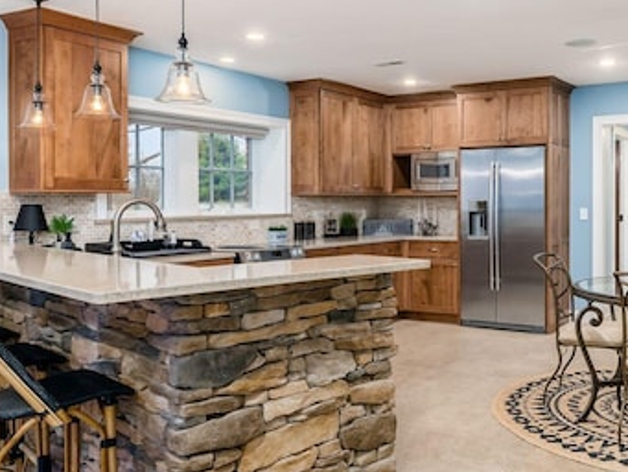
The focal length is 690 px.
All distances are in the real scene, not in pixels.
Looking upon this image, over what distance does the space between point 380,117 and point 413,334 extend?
2.40 meters

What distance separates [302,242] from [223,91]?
61.5 inches

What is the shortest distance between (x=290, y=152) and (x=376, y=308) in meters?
3.95

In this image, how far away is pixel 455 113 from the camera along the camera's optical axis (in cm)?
688

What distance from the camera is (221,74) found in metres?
5.92

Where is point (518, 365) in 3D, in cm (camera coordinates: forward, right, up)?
(497, 151, -96)

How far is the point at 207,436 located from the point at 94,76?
1894mm

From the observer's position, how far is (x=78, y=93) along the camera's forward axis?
4443 mm

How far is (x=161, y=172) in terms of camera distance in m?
5.72

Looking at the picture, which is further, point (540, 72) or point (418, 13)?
point (540, 72)

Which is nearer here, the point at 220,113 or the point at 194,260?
the point at 194,260

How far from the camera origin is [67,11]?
4292 millimetres

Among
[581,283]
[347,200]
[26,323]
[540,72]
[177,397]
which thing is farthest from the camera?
[347,200]

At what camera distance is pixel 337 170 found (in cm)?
672

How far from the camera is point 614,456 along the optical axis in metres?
3.15

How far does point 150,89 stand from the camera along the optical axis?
5.34m

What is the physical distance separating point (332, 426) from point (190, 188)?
362cm

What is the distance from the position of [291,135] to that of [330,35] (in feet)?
6.14

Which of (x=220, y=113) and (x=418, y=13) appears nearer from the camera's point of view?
(x=418, y=13)

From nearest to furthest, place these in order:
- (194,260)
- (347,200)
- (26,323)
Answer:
(26,323) → (194,260) → (347,200)

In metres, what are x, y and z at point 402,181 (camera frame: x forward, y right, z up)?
(7.48, 0.97, 0.59)

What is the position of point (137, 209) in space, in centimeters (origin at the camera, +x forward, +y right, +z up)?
(536, -130, 20)

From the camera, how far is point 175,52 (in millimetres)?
5375
